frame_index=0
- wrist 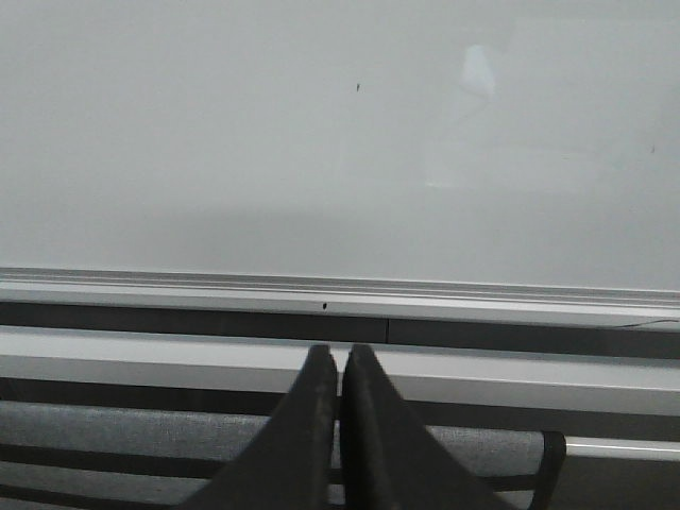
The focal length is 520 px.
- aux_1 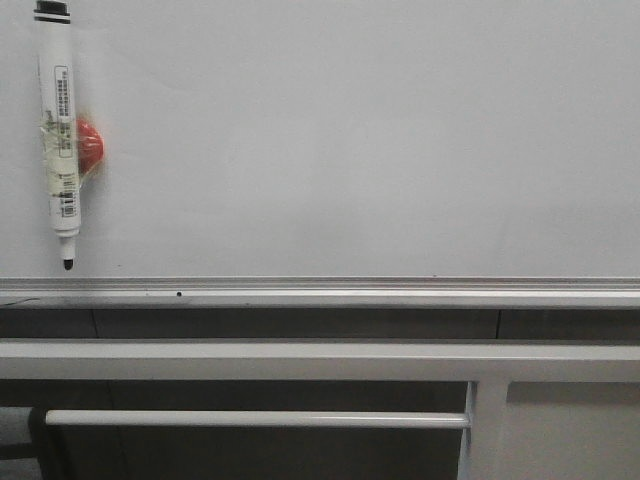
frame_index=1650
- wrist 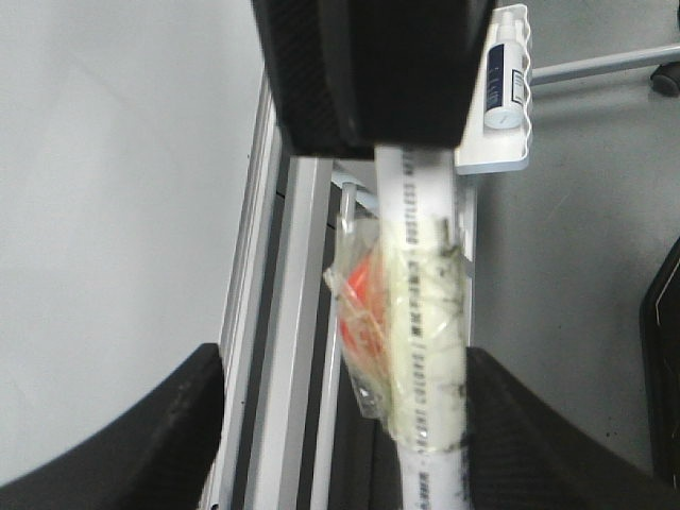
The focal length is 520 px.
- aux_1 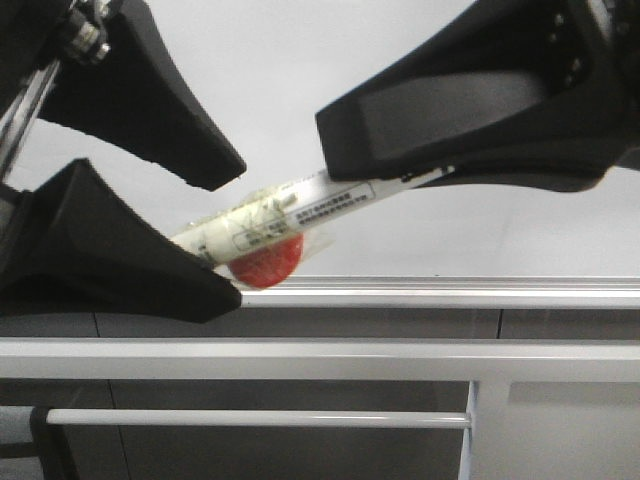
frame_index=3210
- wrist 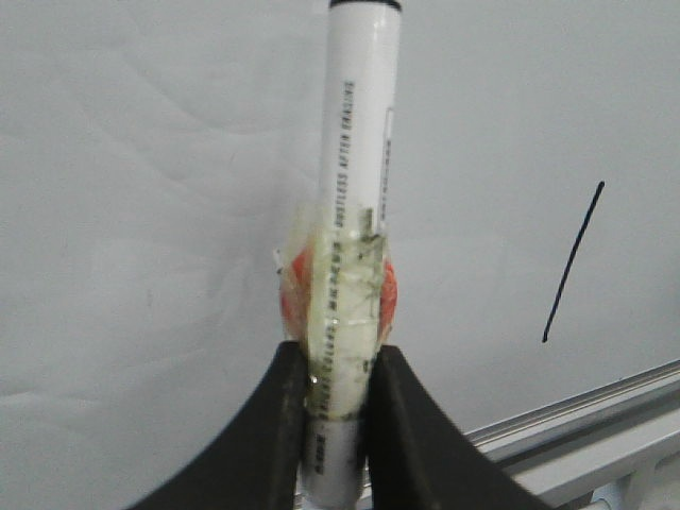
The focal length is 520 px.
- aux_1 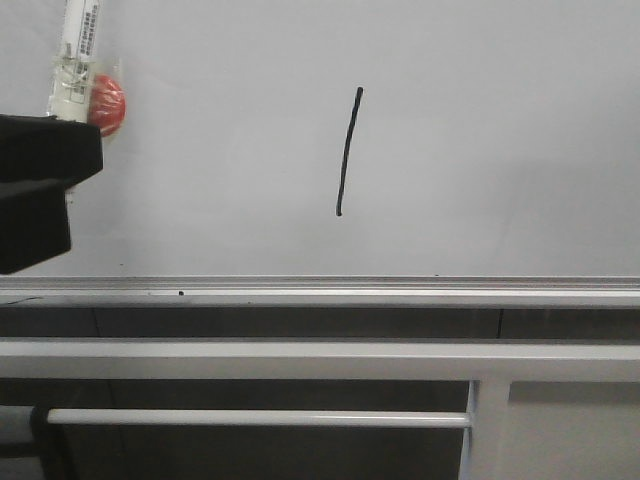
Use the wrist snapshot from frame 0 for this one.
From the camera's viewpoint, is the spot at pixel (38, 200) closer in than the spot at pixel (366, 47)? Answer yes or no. No
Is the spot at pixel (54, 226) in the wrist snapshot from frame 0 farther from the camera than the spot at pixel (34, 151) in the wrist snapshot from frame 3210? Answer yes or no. Yes
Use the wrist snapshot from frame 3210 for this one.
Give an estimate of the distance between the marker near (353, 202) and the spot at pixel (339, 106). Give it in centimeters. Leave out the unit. 2
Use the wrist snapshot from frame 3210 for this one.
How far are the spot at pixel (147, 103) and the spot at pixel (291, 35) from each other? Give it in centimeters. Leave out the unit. 4
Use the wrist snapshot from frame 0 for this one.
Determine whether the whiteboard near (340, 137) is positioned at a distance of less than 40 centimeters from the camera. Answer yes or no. Yes
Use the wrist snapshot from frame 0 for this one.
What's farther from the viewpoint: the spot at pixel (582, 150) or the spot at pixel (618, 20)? spot at pixel (582, 150)
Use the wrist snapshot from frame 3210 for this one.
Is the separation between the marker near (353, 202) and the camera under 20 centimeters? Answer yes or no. Yes
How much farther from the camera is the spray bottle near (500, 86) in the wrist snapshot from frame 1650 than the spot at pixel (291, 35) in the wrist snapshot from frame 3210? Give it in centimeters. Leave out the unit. 42
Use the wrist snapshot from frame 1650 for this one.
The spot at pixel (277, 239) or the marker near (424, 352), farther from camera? spot at pixel (277, 239)
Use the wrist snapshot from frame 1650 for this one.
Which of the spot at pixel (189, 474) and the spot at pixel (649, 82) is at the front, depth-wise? spot at pixel (189, 474)
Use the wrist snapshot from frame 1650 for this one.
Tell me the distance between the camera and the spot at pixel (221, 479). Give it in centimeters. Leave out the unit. 22
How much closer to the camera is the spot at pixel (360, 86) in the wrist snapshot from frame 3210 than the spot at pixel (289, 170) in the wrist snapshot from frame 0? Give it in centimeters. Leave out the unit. 11
